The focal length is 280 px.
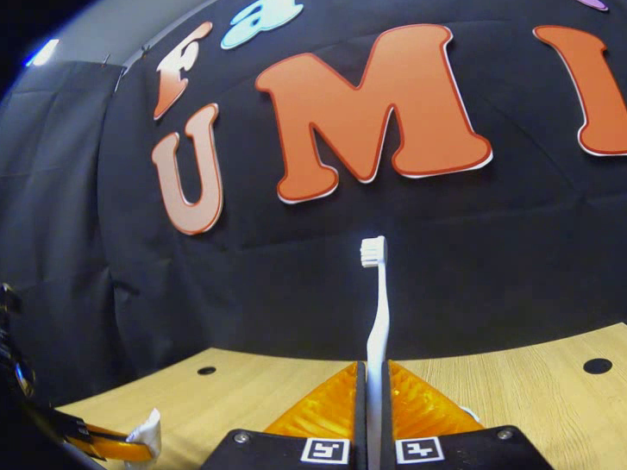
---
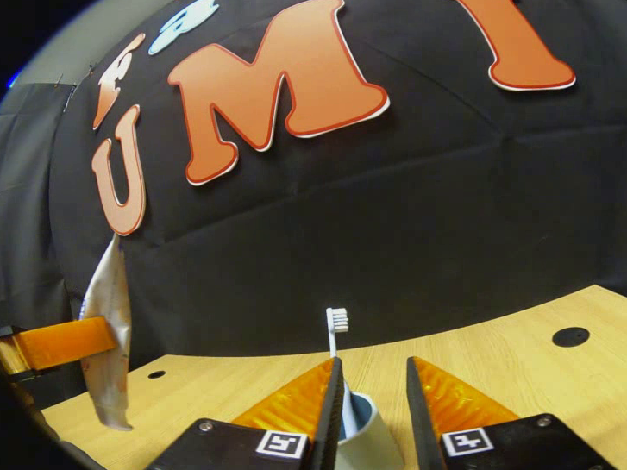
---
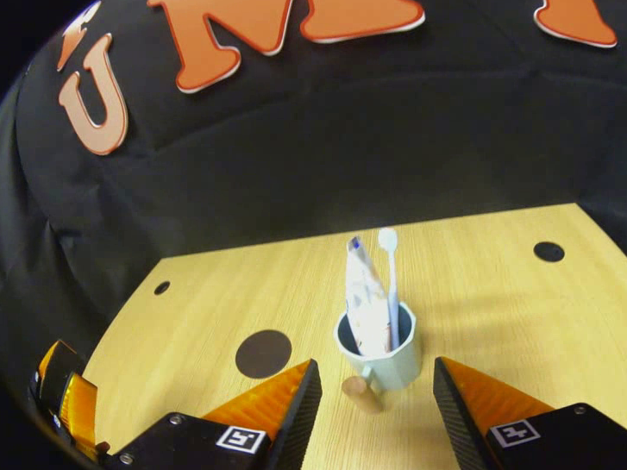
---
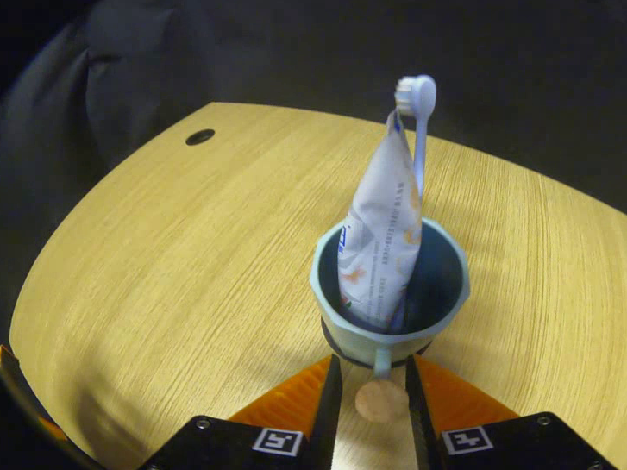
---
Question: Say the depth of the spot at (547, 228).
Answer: 255mm.

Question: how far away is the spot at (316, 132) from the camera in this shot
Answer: 421mm.

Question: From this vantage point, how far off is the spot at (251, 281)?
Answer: 260mm.

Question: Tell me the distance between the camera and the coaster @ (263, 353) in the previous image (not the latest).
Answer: 400mm.

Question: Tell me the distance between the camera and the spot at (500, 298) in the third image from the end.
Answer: 377mm.

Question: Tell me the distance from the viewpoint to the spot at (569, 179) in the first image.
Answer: 289mm.

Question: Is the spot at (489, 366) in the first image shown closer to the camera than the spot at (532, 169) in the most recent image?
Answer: Nope.

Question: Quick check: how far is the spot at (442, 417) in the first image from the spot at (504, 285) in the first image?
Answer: 428mm.

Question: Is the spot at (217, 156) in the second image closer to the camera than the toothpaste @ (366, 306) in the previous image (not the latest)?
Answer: Nope.

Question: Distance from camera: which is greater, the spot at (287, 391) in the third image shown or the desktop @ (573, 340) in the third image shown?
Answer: The desktop @ (573, 340) in the third image shown.

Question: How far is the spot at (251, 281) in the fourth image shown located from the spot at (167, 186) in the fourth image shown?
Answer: 245mm.

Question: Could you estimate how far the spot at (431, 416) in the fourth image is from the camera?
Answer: 74mm.

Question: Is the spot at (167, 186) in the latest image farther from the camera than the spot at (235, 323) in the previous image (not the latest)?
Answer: Nope.

